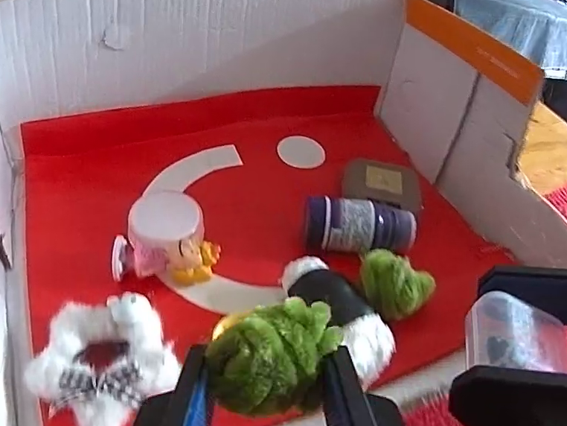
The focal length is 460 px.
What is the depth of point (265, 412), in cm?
10.8
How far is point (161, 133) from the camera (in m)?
0.30
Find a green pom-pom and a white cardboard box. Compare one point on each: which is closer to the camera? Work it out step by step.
Green pom-pom: pixel (397, 290), depth ≈ 20.1 cm
White cardboard box: pixel (459, 97), depth ≈ 26.7 cm
Comparison: 20.1 < 26.7
Closer to the camera: green pom-pom
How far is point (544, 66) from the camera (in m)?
1.02
